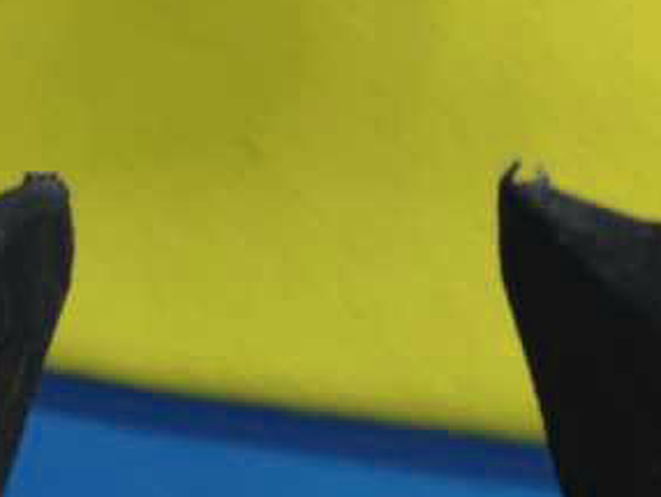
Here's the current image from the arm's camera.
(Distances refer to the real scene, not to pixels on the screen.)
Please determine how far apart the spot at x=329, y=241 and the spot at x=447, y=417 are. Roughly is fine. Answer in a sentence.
The distance of the spot at x=329, y=241 from the spot at x=447, y=417 is about 5 cm.
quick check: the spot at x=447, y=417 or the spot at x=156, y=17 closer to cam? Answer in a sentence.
Out of the spot at x=447, y=417 and the spot at x=156, y=17, closest to the camera is the spot at x=447, y=417.
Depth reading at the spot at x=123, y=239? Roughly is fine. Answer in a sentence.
The distance between the lens and the spot at x=123, y=239 is 33 cm.
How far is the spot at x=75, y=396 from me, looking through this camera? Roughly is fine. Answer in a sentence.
The spot at x=75, y=396 lies at roughly 31 cm from the camera.
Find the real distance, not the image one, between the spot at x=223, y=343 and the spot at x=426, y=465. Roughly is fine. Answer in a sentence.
The 3D distance between the spot at x=223, y=343 and the spot at x=426, y=465 comes to 5 cm.
